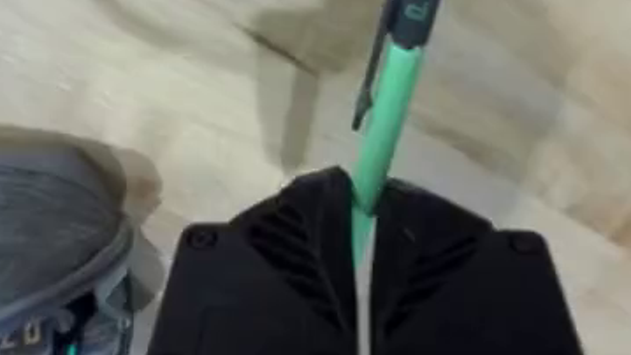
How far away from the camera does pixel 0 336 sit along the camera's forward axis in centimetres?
21.4

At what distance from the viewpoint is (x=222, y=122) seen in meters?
0.254

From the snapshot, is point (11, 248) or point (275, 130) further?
point (275, 130)

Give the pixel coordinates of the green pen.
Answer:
(392, 67)

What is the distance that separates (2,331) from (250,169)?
0.104m

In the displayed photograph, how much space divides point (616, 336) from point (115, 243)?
260 millimetres

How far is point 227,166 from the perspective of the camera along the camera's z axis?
0.267m

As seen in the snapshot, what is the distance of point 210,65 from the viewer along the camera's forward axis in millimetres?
238

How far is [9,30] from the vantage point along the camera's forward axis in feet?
0.752

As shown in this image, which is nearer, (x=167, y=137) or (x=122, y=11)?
(x=122, y=11)

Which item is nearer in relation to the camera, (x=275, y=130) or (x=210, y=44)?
(x=210, y=44)

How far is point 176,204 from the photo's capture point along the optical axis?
0.915 ft

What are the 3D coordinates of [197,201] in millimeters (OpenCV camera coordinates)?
(-50, 10, 278)

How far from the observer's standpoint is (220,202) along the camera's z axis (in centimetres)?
27.9

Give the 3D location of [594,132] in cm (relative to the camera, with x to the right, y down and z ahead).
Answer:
(11.6, -1.9, 25.9)

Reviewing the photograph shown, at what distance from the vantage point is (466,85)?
245 millimetres

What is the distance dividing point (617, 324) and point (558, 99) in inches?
5.91

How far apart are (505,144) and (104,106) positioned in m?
0.160
